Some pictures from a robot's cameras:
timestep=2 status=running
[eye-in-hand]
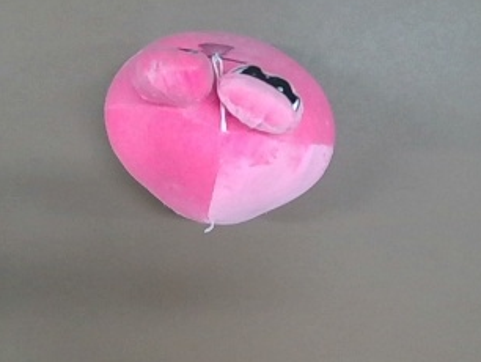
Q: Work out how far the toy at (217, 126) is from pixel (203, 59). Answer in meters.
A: about 0.047 meters
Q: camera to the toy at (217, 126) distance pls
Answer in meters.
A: about 0.424 meters
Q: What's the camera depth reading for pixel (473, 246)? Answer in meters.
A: about 0.581 meters
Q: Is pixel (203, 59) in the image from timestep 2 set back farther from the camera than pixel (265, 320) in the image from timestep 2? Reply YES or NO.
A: NO
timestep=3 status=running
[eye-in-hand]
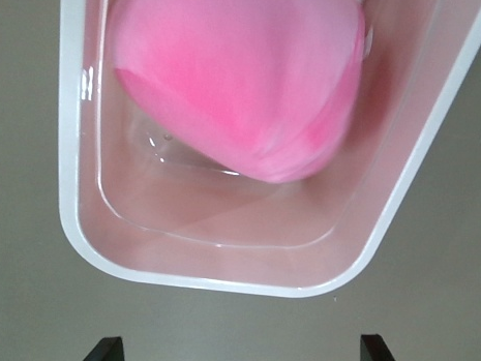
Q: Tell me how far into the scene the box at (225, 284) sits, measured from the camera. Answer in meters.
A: about 0.312 meters
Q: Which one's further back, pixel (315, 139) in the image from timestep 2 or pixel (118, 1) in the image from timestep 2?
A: pixel (118, 1) in the image from timestep 2
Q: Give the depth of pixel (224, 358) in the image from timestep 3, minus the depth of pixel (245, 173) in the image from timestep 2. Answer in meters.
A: 0.142 meters
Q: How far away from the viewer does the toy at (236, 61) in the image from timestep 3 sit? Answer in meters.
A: about 0.258 meters
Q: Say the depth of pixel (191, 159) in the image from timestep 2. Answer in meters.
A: about 0.440 meters
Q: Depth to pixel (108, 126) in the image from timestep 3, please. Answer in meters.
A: about 0.342 meters
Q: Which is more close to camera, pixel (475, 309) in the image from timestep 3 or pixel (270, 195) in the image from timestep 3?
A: pixel (270, 195) in the image from timestep 3
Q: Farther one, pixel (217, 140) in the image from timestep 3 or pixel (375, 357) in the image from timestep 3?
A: pixel (217, 140) in the image from timestep 3
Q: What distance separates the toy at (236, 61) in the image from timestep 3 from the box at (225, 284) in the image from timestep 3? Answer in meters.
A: about 0.166 meters
